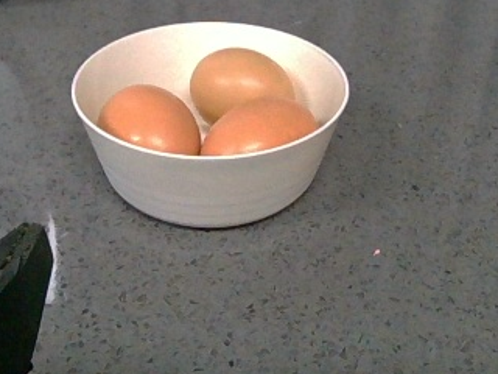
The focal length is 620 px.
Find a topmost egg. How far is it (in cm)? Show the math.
Location: (231, 77)
Endpoints: (190, 94), (281, 67)
Size in the image = sqrt((281 - 190)^2 + (94 - 67)^2) = 95 px
Real size ≈ 4.6 cm
Depth = focal length * real size / size in the image = 620 * 4.6 / 95 = 30.0 cm
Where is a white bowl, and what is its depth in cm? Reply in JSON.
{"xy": [189, 190], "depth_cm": 23.3}
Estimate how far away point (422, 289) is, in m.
0.229
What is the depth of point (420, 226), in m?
0.258
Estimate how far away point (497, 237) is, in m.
0.254
